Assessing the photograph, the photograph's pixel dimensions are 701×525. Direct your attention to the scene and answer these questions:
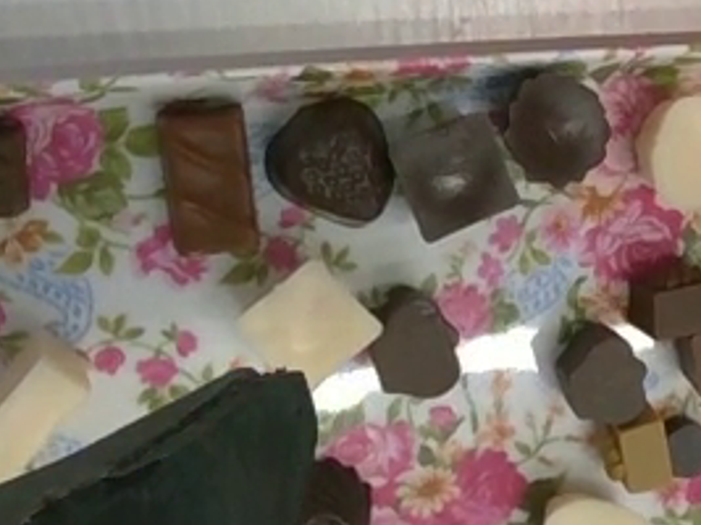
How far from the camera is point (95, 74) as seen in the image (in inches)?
10.95

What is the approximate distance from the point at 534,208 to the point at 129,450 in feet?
0.698

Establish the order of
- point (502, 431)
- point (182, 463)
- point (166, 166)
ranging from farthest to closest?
point (502, 431) > point (166, 166) > point (182, 463)

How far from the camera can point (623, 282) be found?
1.075 ft

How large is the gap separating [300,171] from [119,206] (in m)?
0.045

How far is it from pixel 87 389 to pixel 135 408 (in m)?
0.023

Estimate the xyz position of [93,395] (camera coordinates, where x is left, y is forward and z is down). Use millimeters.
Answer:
(62, 312, 33)

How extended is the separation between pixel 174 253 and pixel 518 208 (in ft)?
0.295

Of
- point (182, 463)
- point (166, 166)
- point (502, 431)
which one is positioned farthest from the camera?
point (502, 431)

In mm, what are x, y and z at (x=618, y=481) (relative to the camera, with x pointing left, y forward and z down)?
(-83, 347, 68)

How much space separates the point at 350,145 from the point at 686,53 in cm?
9.4

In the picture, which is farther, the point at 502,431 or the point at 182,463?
the point at 502,431

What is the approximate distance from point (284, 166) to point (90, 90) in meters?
0.047

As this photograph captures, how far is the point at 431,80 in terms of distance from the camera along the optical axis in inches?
11.73

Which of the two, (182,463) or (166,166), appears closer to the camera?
(182,463)

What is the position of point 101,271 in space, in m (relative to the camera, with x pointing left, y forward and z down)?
(0.059, 0.303, 0.002)

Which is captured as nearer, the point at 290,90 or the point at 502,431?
the point at 290,90

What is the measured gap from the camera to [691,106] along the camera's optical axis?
29.8 cm

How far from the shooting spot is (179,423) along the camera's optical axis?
0.414 feet

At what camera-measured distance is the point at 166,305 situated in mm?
308

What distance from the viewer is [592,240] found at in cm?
32.2

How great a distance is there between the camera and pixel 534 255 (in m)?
0.321

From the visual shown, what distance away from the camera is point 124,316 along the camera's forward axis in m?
0.308
